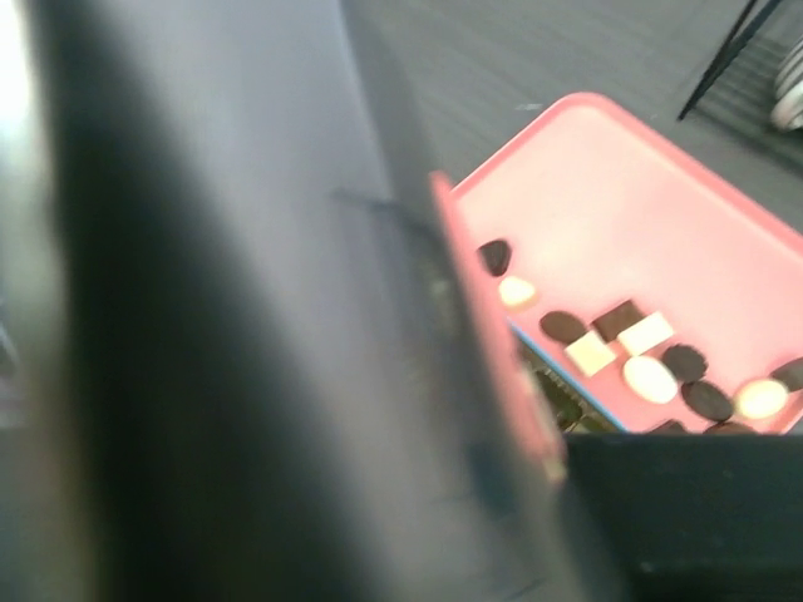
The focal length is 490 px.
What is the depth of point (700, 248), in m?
0.397
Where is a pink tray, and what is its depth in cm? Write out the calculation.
Location: (611, 218)
Edges: (510, 142), (756, 376)
Size in pixels = √((756 - 510)² + (376 - 142)²) = 340 px
True size ≈ 27.3 cm
Distance = focal length × true size / size in pixels = 490 × 27.3 / 340 = 39.3 cm
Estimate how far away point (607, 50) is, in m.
0.475
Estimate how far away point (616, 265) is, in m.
0.401
